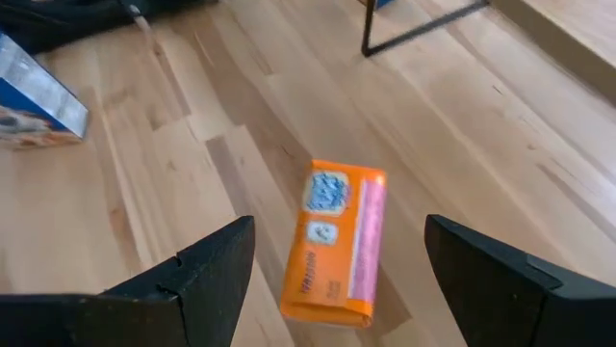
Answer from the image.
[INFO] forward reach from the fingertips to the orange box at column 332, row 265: 15 millimeters
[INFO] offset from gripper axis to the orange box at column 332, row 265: 2 millimeters left, then 28 millimeters down
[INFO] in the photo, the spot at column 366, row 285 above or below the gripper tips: below
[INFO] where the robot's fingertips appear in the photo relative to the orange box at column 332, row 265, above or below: above
